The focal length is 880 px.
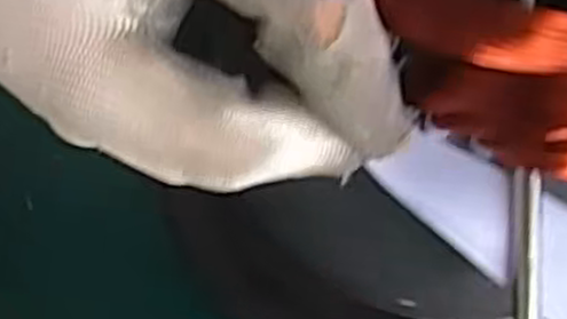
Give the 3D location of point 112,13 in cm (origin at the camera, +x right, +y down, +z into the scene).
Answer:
(-3.2, -2.8, 17.1)

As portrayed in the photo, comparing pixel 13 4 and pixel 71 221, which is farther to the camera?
pixel 71 221

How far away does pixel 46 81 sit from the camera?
0.175m

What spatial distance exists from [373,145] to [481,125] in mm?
22

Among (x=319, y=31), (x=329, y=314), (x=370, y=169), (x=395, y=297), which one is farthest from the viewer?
(x=329, y=314)

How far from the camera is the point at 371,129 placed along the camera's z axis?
0.177 meters

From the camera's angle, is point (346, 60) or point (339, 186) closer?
point (346, 60)

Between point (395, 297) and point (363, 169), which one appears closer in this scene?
point (363, 169)

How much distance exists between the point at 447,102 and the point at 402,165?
0.017m

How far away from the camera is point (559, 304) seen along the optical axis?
0.188 meters

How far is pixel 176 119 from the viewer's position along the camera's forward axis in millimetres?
172

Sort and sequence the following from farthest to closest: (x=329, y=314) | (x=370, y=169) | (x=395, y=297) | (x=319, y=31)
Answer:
(x=329, y=314), (x=395, y=297), (x=370, y=169), (x=319, y=31)

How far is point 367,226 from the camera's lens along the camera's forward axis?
0.201 meters

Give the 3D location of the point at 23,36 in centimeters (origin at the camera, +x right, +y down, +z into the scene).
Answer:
(-5.0, -2.4, 17.4)

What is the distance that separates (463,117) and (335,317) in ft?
0.463

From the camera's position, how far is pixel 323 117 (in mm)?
175

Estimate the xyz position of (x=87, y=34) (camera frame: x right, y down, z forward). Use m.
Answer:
(-0.037, -0.023, 0.171)

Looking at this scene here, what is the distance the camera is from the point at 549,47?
0.553ft

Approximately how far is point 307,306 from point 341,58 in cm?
15.7

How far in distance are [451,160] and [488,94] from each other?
21mm

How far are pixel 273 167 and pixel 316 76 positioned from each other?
2.3cm

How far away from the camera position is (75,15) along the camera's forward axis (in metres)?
0.169

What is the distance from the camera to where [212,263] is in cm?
31.5
